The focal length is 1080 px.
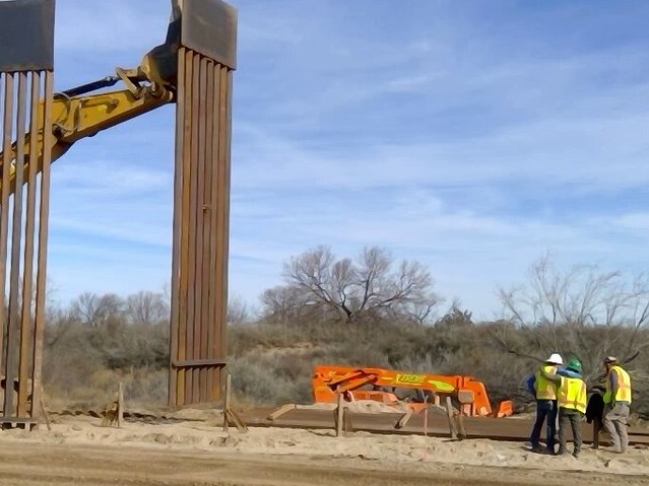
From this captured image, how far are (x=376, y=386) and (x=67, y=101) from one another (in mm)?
8882

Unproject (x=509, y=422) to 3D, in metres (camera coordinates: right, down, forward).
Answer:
(3.24, 3.16, 19.11)

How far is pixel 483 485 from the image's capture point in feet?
45.0

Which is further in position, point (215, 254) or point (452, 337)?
point (452, 337)

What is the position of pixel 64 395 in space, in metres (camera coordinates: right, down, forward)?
(-8.09, 4.74, 33.17)

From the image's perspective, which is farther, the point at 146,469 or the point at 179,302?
the point at 179,302

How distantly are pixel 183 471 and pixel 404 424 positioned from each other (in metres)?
5.84

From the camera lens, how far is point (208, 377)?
70.7 ft

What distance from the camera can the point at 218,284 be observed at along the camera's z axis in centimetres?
2176

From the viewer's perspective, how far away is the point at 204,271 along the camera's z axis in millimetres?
21177

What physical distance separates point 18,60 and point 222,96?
13.6 ft

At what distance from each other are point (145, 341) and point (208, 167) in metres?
23.6

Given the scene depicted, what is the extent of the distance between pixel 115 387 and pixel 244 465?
872 inches

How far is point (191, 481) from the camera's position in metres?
13.6

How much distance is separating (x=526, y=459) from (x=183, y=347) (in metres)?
7.11

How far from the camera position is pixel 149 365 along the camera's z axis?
42.2 meters

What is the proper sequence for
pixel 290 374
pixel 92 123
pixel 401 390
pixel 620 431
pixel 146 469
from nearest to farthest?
pixel 146 469, pixel 620 431, pixel 92 123, pixel 401 390, pixel 290 374

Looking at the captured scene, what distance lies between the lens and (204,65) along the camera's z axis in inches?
840

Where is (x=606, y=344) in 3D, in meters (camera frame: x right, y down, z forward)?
(6.90, 2.49, 26.83)

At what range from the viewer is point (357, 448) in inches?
676

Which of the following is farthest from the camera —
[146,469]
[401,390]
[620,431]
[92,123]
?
[401,390]

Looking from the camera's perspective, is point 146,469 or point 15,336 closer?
point 146,469

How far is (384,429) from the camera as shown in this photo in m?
19.1
